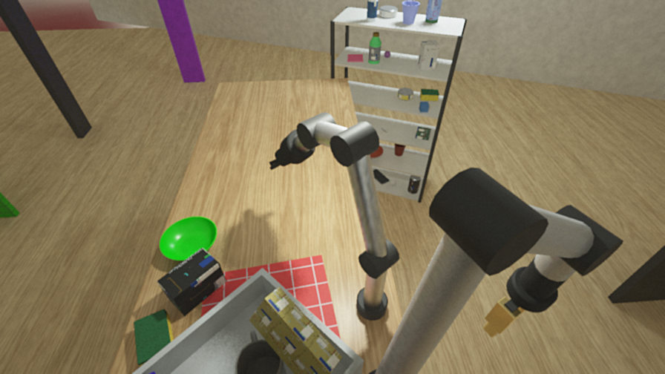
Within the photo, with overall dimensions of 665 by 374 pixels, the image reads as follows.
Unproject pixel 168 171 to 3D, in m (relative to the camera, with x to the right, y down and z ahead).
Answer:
(-1.132, -0.110, 2.320)

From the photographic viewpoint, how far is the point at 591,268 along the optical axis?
432mm

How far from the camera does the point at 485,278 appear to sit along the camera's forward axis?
1701 millimetres

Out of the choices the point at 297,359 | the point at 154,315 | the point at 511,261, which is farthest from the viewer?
the point at 154,315

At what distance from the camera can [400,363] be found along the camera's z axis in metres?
0.429

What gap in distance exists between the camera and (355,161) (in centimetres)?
52.7

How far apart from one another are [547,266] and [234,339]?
61.9 centimetres

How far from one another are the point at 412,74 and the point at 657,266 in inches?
51.33

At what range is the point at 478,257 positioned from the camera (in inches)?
10.58

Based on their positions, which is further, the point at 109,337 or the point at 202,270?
the point at 109,337

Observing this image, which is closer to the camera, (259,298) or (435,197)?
(435,197)

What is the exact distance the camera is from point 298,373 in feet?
2.004

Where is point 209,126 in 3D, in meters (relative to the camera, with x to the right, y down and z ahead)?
(-0.493, -0.243, 1.351)

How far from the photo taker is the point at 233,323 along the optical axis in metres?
0.760

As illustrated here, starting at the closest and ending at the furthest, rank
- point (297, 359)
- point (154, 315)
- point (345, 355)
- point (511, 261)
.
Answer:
point (511, 261) < point (297, 359) < point (345, 355) < point (154, 315)

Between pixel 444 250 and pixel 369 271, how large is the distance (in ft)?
1.150

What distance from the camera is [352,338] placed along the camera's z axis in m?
0.739

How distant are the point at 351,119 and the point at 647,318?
64.40 inches

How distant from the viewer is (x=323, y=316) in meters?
0.775

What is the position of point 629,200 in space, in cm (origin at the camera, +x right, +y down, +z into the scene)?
(184.4, 8.5, 209.5)

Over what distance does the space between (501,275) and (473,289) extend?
1.602 metres

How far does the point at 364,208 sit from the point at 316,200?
1.560 feet
